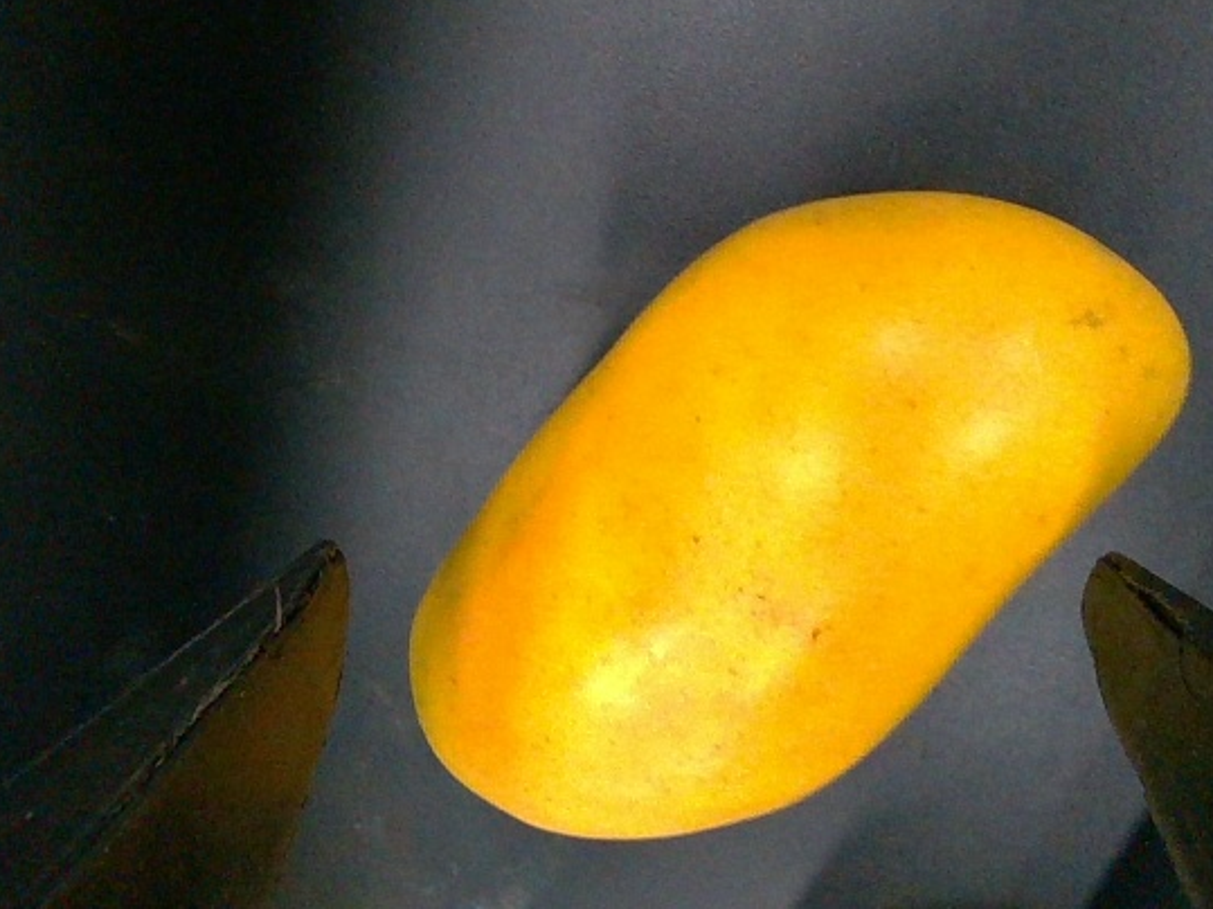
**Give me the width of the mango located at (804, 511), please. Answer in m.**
0.057 m

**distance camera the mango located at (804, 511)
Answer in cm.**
9.6 cm

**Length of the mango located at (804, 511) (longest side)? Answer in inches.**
4.0 in

